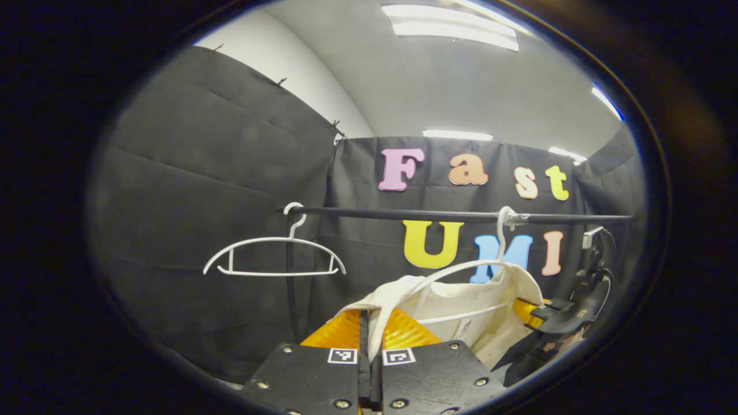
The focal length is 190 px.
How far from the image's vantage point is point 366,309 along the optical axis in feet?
0.421

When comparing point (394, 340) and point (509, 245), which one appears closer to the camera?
point (394, 340)

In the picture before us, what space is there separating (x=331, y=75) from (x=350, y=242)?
2245 millimetres

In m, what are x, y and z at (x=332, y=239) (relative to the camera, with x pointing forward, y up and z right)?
(1.014, -0.183, -0.202)

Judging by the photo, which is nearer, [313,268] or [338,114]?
[313,268]

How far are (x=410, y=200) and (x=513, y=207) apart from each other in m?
0.623

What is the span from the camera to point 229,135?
1.943 feet

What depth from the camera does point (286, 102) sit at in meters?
0.907

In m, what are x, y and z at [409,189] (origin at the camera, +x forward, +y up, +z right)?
(1.055, 0.144, 0.244)

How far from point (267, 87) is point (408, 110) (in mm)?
2069

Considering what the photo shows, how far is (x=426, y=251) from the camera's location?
34.16 inches

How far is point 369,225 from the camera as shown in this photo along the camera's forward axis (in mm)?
995

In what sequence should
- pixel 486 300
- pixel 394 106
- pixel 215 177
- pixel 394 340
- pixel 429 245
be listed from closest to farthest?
pixel 394 340, pixel 486 300, pixel 215 177, pixel 429 245, pixel 394 106

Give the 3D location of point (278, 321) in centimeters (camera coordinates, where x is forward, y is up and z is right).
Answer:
(73.2, -67.2, -48.2)

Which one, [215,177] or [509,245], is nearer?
[215,177]

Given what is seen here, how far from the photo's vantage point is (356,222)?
1.018 metres

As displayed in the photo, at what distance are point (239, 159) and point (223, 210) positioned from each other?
0.902 feet

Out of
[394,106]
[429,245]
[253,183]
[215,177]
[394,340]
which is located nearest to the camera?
[394,340]

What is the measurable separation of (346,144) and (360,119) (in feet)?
4.484

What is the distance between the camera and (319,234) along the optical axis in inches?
41.19

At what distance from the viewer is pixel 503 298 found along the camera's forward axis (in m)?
0.158

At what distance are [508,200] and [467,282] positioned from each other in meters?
0.565

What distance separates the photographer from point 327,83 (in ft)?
5.248
